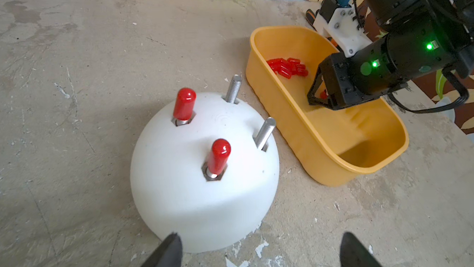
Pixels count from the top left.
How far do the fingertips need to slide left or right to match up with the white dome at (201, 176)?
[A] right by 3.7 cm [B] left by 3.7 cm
B
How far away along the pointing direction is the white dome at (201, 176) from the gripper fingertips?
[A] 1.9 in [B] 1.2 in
A
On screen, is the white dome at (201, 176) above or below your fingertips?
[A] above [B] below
A
